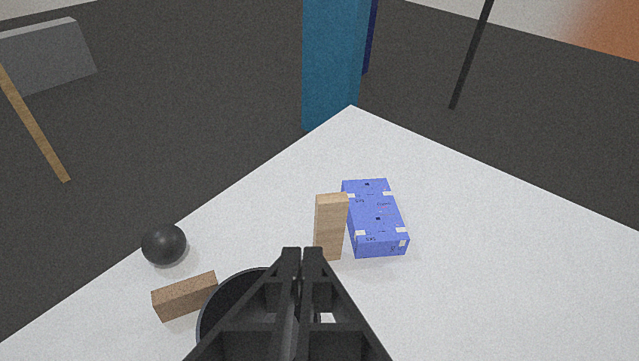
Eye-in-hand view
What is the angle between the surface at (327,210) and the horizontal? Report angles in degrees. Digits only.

90

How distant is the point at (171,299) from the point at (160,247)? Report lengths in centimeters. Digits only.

7.7

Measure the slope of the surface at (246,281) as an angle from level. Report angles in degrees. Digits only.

71

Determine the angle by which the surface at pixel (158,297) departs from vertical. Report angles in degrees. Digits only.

90

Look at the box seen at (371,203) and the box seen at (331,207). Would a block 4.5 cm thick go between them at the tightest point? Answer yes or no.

no

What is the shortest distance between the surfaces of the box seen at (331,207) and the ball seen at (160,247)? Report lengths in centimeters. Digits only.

17.4

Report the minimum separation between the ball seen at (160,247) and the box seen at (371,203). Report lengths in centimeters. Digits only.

23.4

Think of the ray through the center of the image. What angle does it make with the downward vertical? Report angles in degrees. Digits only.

47

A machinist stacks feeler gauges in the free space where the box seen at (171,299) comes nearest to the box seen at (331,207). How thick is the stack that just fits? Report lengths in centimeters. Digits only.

13.1

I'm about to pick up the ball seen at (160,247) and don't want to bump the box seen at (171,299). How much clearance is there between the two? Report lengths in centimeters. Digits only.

4.8

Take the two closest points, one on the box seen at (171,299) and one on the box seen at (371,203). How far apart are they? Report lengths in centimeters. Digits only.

18.9

